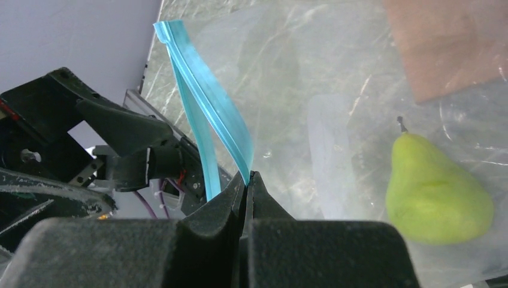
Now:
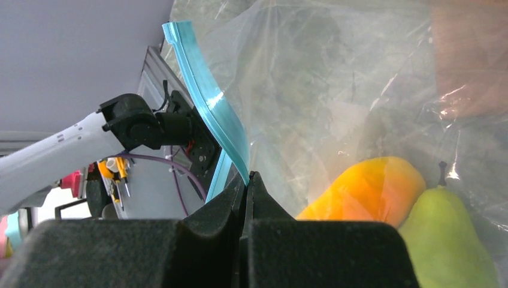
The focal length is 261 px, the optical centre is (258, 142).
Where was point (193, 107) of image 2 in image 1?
[181, 138]
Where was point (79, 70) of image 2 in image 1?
hidden
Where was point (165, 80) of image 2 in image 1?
[149, 115]
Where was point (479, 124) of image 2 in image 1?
[445, 102]
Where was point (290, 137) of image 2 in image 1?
[283, 147]
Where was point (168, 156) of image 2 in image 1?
[157, 192]
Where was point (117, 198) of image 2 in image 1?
hidden
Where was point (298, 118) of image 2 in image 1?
[289, 128]
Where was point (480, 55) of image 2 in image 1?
[434, 48]
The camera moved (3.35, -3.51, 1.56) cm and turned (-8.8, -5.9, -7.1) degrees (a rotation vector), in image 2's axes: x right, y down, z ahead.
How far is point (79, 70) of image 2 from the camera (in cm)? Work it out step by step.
Match in image 1: hidden, so can't triangulate
Depth ~ 61.1 cm
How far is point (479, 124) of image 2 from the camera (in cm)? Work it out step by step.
Match in image 1: (445, 102)
Lens distortion: small
With the camera's turn undone = (445, 102) rotated by (8.8, 5.9, 7.1) degrees = (503, 83)
Disparity in y = 83 - 124 = -41 px
Pixels from centre = 83 - 142 = -59 px
Depth = (focal length * move down - pixels from centre * move ahead) / disparity = (261 * (-3.51) - (-59) * 1.56) / (-41) = (-916.11 - (-92.04)) / (-41) = -824.07 / (-41) = 20.1 cm
